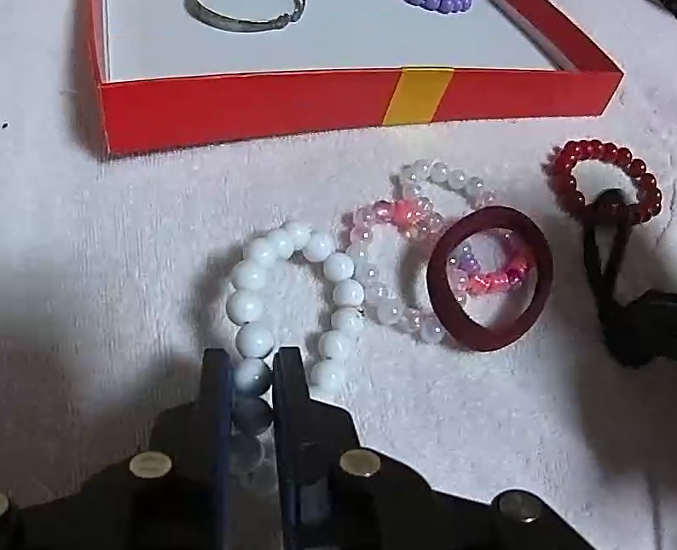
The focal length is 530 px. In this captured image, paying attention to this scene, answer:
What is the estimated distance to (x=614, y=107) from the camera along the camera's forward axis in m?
0.28

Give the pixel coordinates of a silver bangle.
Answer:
[249,1]

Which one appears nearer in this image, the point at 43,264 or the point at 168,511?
the point at 168,511

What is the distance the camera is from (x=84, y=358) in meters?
0.14

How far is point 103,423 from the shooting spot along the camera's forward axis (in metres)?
0.13

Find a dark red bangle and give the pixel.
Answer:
[489,280]

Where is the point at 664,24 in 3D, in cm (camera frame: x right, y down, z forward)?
(38.1, -26.1, 45.4)

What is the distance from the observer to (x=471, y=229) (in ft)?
0.58

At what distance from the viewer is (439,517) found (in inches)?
2.76

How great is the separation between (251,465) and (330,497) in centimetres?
5.5

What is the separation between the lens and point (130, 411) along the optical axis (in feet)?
0.43

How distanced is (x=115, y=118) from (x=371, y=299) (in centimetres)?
10.8

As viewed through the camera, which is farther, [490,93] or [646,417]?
[490,93]

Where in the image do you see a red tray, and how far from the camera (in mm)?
[355,101], 199 mm

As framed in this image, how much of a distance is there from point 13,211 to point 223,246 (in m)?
0.08

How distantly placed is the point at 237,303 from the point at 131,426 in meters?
0.05

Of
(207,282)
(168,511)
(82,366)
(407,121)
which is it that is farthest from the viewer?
(407,121)

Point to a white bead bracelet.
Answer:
(300, 293)

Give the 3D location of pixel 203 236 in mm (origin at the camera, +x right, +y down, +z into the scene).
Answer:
(-45, -13, 169)

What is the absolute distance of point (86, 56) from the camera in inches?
8.58

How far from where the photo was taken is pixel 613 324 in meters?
0.18

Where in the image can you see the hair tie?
(607, 259)
